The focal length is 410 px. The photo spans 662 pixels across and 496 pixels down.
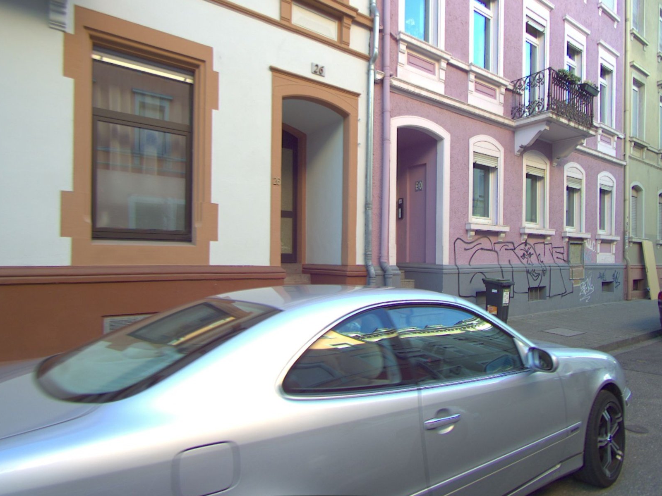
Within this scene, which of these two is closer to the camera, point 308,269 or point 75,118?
point 75,118

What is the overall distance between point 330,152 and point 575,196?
336 inches

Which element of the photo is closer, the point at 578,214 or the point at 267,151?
the point at 267,151

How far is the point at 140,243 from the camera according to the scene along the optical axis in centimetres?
488

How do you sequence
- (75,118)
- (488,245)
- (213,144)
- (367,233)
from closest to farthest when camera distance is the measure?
(75,118), (213,144), (367,233), (488,245)

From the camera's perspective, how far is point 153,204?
5309 mm

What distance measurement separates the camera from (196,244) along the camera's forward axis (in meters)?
5.32

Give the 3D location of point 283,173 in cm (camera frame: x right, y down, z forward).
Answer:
(-92, -136, 781)

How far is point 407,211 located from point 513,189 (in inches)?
110

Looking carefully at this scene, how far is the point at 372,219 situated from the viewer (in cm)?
715

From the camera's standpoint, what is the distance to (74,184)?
14.7 feet

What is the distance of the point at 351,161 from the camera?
681cm

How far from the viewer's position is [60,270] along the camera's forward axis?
14.3 ft

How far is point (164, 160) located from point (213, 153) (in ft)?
15.6

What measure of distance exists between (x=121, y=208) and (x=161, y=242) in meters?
0.66

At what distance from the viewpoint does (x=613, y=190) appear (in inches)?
526

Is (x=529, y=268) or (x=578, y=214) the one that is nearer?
(x=529, y=268)

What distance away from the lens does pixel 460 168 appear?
28.1 ft

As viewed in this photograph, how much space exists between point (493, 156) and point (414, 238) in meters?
2.67

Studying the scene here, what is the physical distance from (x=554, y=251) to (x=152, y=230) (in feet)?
33.1

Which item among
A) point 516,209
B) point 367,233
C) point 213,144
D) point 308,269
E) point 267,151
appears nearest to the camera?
point 213,144

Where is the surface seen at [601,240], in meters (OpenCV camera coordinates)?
(8.45, -0.23, 12.87)

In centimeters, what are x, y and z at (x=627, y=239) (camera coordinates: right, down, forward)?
(1000, -26, 1389)
